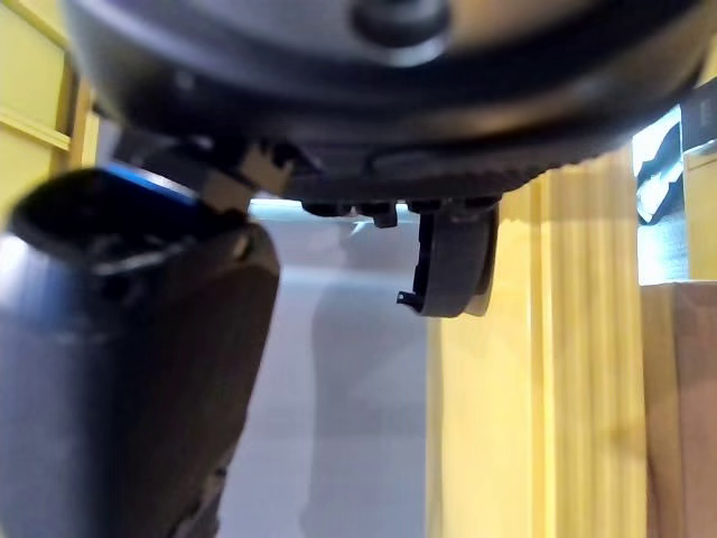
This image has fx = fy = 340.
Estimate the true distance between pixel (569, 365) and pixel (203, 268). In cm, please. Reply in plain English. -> The segment joining pixel (569, 365) and pixel (203, 268) has a length of 15.7 cm.
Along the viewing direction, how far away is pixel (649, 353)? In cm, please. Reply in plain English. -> Measured from the camera, pixel (649, 353) is 13.2 cm away.
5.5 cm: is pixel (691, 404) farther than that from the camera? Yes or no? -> yes
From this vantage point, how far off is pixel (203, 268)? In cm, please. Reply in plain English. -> Pixel (203, 268) sits 5.5 cm from the camera.
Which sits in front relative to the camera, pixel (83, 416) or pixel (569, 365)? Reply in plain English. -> Of pixel (83, 416) and pixel (569, 365), the shallower in depth is pixel (83, 416).
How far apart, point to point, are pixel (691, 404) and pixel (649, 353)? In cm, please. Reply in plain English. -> Measured point to point, pixel (691, 404) and pixel (649, 353) are 2.1 cm apart.
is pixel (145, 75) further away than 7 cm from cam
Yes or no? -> no
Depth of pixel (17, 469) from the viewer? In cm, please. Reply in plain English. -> The camera is separated from pixel (17, 469) by 4.8 cm.
